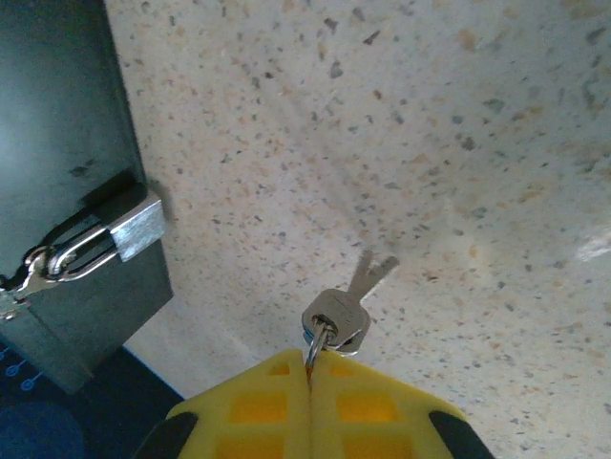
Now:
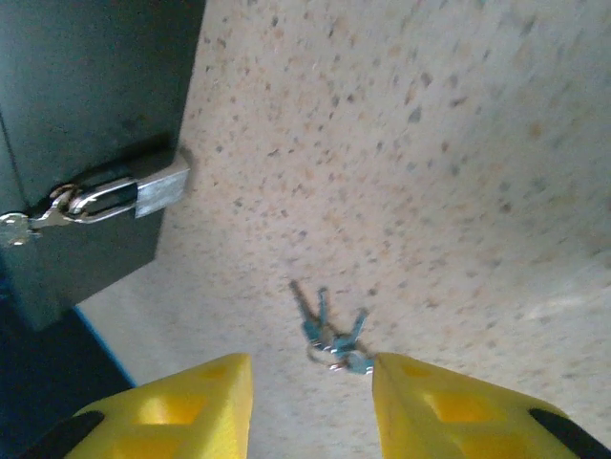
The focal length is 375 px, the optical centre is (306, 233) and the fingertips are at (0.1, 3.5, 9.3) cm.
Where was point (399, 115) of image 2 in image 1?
[320, 75]
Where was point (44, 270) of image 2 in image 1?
[53, 335]
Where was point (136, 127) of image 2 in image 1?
[89, 173]
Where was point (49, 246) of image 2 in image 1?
[46, 311]
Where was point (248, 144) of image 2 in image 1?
[201, 158]
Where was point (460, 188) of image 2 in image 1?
[412, 136]
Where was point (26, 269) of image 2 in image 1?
[33, 338]
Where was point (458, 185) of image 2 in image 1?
[409, 133]
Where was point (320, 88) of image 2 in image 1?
[237, 74]
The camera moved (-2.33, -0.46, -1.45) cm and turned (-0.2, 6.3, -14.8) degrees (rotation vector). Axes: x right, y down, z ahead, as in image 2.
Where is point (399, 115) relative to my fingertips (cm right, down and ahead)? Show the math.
Match in image 1: (320, 75)
Lens distortion: small
Without the rotation = (320, 75) rotated by (0.2, -6.3, 14.8) degrees = (319, 78)
Shift in x = 319 - 399 = -80 px
Pixels from centre = 319 - 306 = 13 px
Depth = (focal length * move right - pixels from centre * move ahead) / shift = (375 * (-2.33) - 13 * (-1.45)) / (-80) = (-873.75 - (-18.85)) / (-80) = -854.9 / (-80) = 10.7 cm
Right of the camera = (x - centre x) * depth / focal length = (399 - 306) * 10.7 / 375 = 2.7 cm
Down from the camera = (y - centre y) * depth / focal length = (115 - 233) * 10.7 / 375 = -3.4 cm
From the fingertips = (right, down, depth) - fingertips = (2.7, -3.4, 10.7) - (0.1, 3.5, 9.3) = (2.6, -6.9, 1.4) cm
Between the fingers? no
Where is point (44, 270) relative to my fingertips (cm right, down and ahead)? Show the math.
Match in image 1: (53, 335)
Lens distortion: small
Without the rotation = (53, 335) rotated by (0.2, -6.3, 14.8) degrees = (-31, 263)
Shift in x = -31 - 44 = -75 px
Pixels from centre = -31 - 306 = -337 px
Depth = (focal length * move right - pixels from centre * move ahead) / shift = (375 * (-2.33) - (-337) * (-1.45)) / (-75) = (-873.75 - 488.65) / (-75) = -1362.4 / (-75) = 18.2 cm
Right of the camera: about -12.9 cm
Down from the camera: about 1.8 cm
From the fingertips = (right, down, depth) - fingertips = (-12.9, 1.8, 18.2) - (0.1, 3.5, 9.3) = (-13.0, -1.7, 8.9) cm
Between the fingers? no
